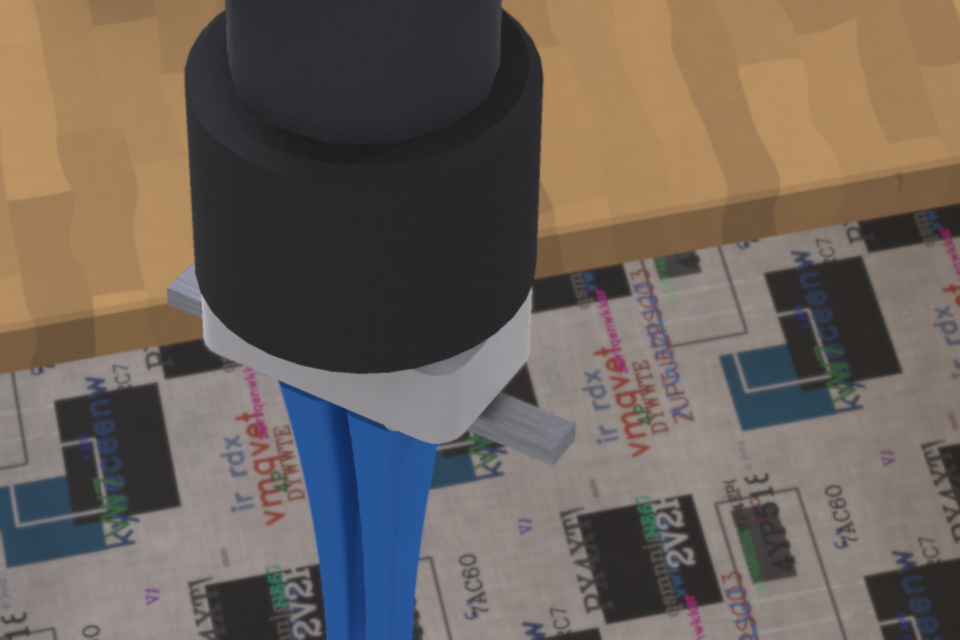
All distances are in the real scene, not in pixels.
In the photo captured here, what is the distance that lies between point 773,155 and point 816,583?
976 mm

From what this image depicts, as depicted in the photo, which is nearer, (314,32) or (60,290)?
(314,32)

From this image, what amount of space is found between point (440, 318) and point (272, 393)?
1.567m

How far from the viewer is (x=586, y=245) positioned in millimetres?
1186

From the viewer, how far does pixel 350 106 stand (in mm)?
632

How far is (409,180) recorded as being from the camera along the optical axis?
0.634 meters

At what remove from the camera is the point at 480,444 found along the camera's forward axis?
2.197 metres

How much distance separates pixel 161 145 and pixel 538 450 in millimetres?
529

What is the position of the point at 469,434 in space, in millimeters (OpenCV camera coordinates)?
(-7, 79, 2202)

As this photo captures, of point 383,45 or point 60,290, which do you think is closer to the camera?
point 383,45

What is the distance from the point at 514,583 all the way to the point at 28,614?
0.326 meters

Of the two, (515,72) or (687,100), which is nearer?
(515,72)

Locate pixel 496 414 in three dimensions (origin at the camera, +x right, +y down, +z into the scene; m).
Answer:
(0.004, 0.021, 0.698)

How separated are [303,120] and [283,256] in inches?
1.19

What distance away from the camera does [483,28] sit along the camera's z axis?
0.636 meters

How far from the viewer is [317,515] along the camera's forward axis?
74.3 centimetres

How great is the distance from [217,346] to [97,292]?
46.0cm

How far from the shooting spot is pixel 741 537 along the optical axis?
215.4 cm

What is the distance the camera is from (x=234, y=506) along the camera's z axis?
7.115 feet

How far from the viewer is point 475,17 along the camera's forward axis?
24.88 inches

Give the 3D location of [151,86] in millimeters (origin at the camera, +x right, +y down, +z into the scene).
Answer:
(-125, -89, 1213)
